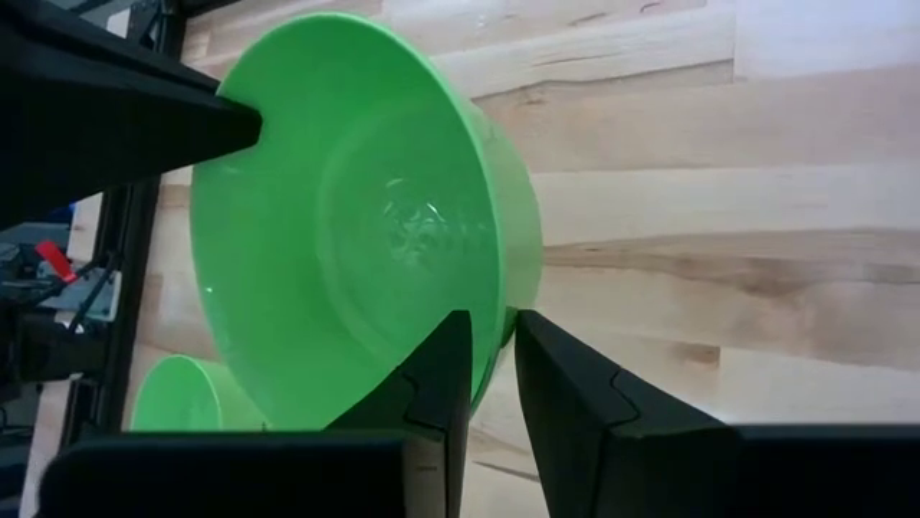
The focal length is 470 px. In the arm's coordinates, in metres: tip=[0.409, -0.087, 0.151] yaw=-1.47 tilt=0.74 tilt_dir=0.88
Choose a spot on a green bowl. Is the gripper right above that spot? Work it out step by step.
Green bowl: pixel (365, 220)
Spot straight below the gripper: (647, 327)
Error right in the picture ~ -0.065 m
Error up in the picture ~ 0.038 m
Picture right, in the arm's axes = (cos(yaw), sin(yaw)) = (cos(-1.47), sin(-1.47)) = (0.101, -0.995)
Picture up, in the arm's axes = (-sin(yaw), cos(yaw)) = (0.995, 0.101)
Move = error right * picture right + error up * picture up = -0.065 * (0.101, -0.995) + 0.038 * (0.995, 0.101) = (0.031, 0.069) m
Goal = tip + move = (0.409, -0.087) + (0.031, 0.069) = (0.440, -0.018) m
Distance to move = sqrt(0.031**2 + 0.069**2) = 0.076 m
Lined up (within 0.02 m)? 0.076 >= 0.02, so no
